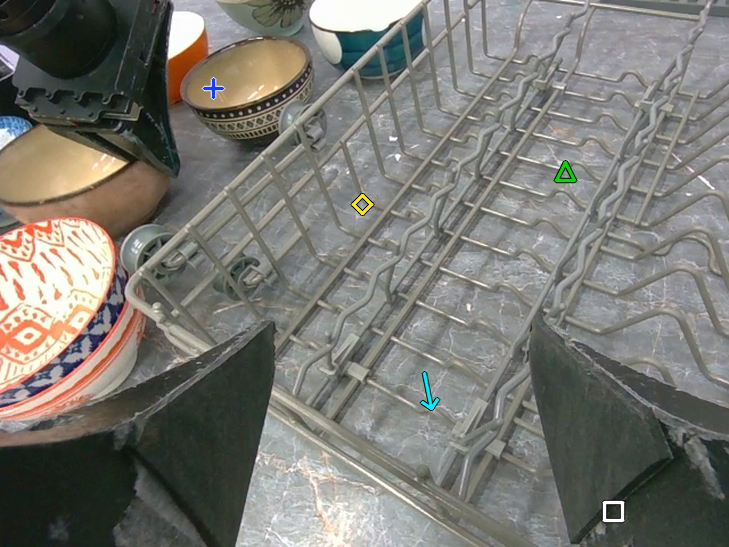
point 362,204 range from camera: 37.5 cm.
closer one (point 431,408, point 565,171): Point 431,408.
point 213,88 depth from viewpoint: 45.9 cm.
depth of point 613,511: 8.5 cm.
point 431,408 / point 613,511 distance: 17.9 cm.
